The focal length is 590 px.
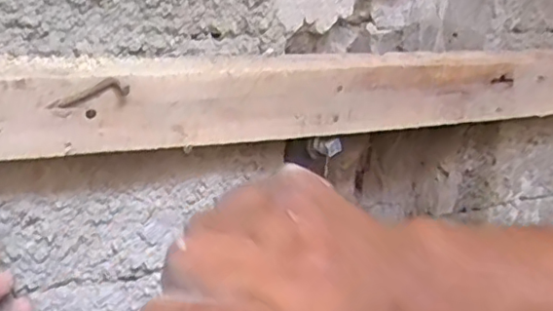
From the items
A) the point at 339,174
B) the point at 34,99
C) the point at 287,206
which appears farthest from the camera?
the point at 339,174

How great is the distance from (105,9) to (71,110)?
0.077 m

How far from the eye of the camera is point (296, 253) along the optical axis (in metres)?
0.231

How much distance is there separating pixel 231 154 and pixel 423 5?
0.809 feet

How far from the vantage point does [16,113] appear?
360 mm

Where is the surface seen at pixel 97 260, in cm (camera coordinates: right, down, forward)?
(-14.3, 8.4, 47.3)

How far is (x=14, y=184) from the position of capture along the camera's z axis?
41.4 cm

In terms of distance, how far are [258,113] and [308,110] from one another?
0.043 metres

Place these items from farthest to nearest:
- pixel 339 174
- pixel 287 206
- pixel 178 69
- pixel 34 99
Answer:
pixel 339 174 → pixel 178 69 → pixel 34 99 → pixel 287 206

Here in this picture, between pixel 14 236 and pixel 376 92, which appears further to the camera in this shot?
pixel 376 92

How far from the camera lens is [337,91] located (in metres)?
0.471

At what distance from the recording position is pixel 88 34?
39.9 centimetres

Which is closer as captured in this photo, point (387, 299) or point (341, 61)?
point (387, 299)

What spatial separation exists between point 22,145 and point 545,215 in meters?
0.608

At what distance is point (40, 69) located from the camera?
0.367 meters

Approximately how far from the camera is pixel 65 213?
1.458 feet

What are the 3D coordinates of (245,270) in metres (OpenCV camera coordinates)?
(-0.012, 0.043, 0.226)

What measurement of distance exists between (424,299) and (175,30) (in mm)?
263

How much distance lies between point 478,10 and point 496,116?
10.4cm

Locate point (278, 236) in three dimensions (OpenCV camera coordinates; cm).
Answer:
(0.1, 3.1, 23.6)

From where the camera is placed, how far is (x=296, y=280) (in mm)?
224

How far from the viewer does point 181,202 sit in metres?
0.487

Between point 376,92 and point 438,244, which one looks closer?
point 438,244
